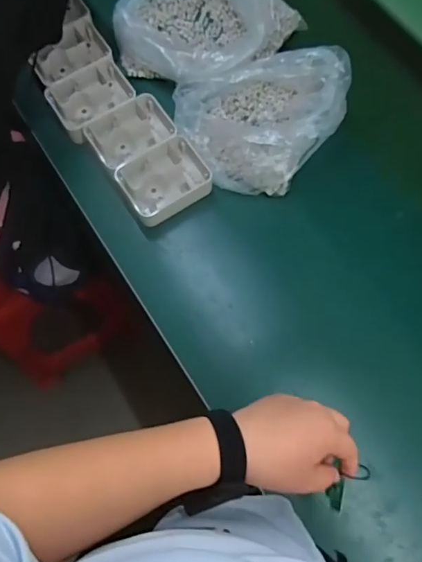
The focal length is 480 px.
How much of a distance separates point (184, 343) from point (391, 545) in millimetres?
378

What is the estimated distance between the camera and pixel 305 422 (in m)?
0.417

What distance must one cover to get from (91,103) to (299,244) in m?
0.411

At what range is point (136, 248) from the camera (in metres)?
0.742

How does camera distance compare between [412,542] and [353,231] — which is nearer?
[412,542]

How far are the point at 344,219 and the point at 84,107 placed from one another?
0.455 metres

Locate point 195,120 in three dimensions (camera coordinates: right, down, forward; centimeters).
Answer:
(-2.5, -25.3, 76.0)

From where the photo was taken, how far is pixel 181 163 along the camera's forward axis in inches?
29.94

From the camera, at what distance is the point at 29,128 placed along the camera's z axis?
2.617ft

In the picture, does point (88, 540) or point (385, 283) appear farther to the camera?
point (385, 283)

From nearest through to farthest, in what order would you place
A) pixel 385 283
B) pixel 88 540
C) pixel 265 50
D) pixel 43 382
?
pixel 88 540 < pixel 385 283 < pixel 265 50 < pixel 43 382

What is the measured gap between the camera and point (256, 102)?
78.7 cm

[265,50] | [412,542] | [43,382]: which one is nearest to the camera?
[412,542]

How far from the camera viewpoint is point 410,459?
0.647m

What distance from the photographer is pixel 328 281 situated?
0.734 metres

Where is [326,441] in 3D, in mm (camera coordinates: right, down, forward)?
(99, 137, 410)

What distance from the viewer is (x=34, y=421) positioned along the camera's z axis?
57.73 inches

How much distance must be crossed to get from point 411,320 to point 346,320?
0.302 ft

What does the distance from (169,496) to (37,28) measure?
2.126ft

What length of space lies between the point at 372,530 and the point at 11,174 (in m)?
0.747

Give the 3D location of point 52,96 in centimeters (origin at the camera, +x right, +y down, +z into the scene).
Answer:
(-25.4, -29.5, 77.5)

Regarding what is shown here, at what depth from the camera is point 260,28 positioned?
0.755 metres

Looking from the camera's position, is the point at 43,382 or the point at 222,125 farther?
the point at 43,382
